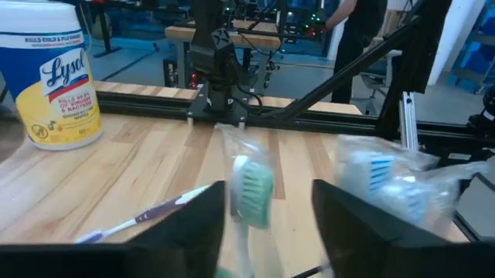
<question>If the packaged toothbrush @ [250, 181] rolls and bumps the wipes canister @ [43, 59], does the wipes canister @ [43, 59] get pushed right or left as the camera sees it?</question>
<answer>Left</answer>
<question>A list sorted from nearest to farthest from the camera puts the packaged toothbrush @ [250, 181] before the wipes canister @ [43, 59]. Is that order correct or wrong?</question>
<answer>Correct</answer>
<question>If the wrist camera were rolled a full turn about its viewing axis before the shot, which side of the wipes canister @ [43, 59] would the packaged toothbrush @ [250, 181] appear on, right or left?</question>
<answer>Right</answer>
